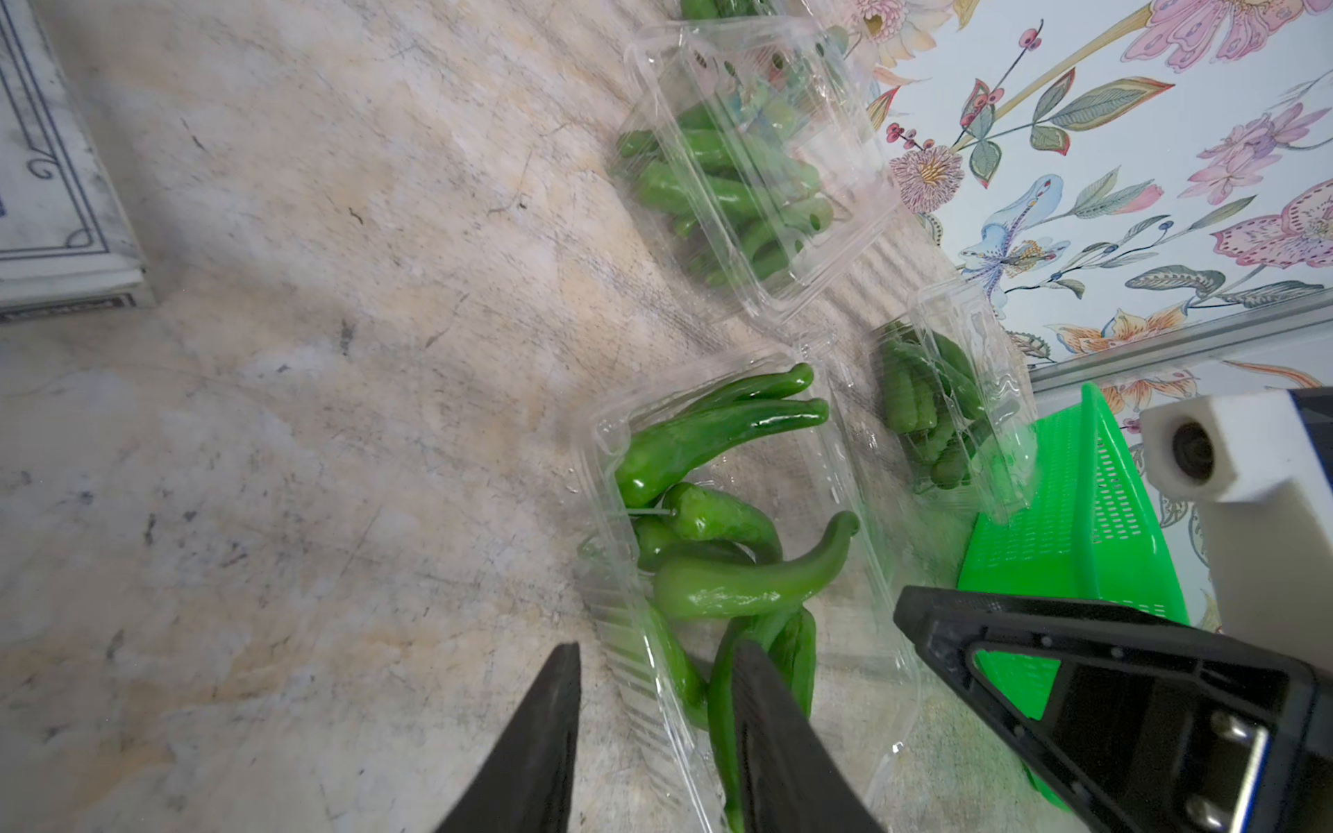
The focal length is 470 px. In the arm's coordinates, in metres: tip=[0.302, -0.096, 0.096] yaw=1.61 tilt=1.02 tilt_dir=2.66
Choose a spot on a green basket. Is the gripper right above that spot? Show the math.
Green basket: at (1085, 545)
Where the gripper would land: (498, 642)
Gap right in the picture ≈ 0.352 m
Gap up in the picture ≈ 0.043 m
Picture right, in the arm's axes = (cos(yaw), sin(yaw)) = (cos(1.61), sin(1.61)) = (-0.039, 0.999)
Picture up, in the arm's axes = (-sin(yaw), cos(yaw)) = (-0.999, -0.039)
Move = gap right × picture right + gap up × picture up = 0.352 × (-0.039, 0.999) + 0.043 × (-0.999, -0.039) = (-0.057, 0.350) m
Target = tip + move = (0.302, -0.096) + (-0.057, 0.350) = (0.245, 0.254) m
Length of the move = √((-0.057)² + 0.350²) = 0.355 m
Lined up (within 0.02 m)? 0.355 ≥ 0.02, so no
